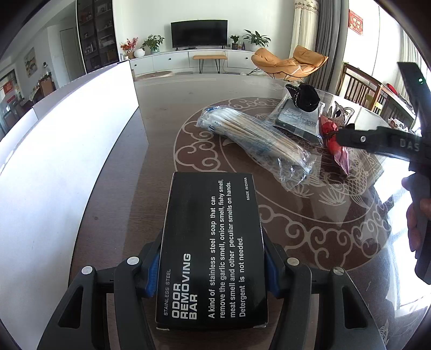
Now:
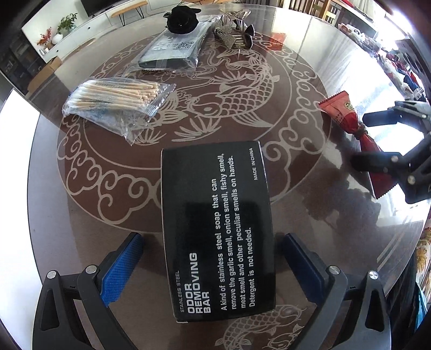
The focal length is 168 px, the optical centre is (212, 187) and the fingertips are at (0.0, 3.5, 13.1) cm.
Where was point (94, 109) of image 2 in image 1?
[251, 141]
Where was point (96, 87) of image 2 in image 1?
[246, 120]
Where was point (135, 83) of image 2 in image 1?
[286, 138]
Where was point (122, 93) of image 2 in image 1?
[281, 142]
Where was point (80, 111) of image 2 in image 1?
[232, 134]
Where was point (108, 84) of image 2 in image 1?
[260, 125]
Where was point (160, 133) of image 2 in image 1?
[309, 191]
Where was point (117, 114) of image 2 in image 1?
[273, 158]
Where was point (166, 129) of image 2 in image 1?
[313, 189]
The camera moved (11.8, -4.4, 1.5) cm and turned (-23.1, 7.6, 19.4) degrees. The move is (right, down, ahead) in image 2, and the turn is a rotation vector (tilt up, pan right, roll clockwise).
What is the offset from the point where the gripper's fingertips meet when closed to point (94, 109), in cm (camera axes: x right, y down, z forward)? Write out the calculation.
Match in image 1: (251, 141)
Lens distortion: too large to triangulate
Depth by eye ≈ 13.4 cm
Right of the camera ≈ -12.8 cm
Down from the camera ≈ -8.5 cm
Offset = (right, down, depth) - fingertips = (-12.8, -8.5, 13.4) - (0.0, 3.5, 13.1) = (-12.8, -12.0, 0.3) cm
If I closed now, would that point be between the fingertips? no
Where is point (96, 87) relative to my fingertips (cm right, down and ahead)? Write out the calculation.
Match in image 1: (246, 120)
Lens distortion: too large to triangulate
Depth by eye ≈ 14.1 cm
Right of the camera ≈ -14.3 cm
Down from the camera ≈ -12.3 cm
Offset = (right, down, depth) - fingertips = (-14.3, -12.3, 14.1) - (0.0, 3.5, 13.1) = (-14.3, -15.8, 1.0) cm
If I closed now, would that point be between the fingertips? no
